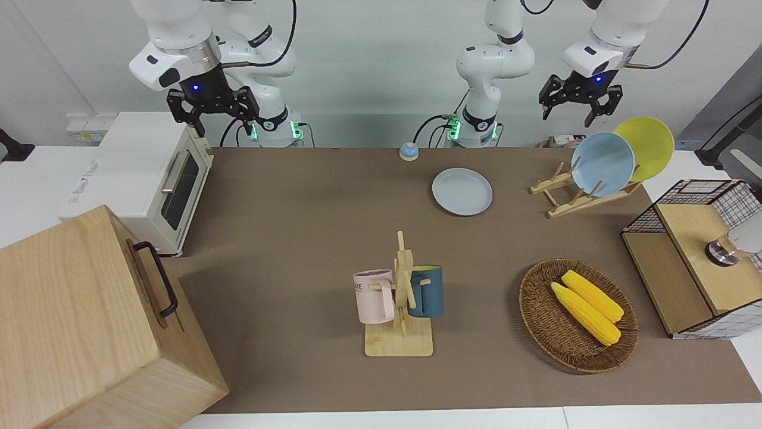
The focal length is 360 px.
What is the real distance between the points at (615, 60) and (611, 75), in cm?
5.3
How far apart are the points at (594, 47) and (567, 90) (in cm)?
11.6
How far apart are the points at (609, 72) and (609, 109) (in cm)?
11.4
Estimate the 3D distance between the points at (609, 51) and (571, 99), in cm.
13.6
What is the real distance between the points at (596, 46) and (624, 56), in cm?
5.1
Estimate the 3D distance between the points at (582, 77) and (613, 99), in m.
0.10
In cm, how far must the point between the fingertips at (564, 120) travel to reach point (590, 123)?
5.3
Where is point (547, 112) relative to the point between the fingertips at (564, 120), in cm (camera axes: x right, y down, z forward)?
-4.8, -1.3, -2.2
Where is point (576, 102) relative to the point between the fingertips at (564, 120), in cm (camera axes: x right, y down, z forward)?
-0.5, -2.4, -5.9
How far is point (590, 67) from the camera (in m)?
0.64
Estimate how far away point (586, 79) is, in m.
0.70
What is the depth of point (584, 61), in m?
0.64
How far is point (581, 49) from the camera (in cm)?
65.0
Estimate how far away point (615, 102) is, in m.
0.75
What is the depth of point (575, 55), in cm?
64.8
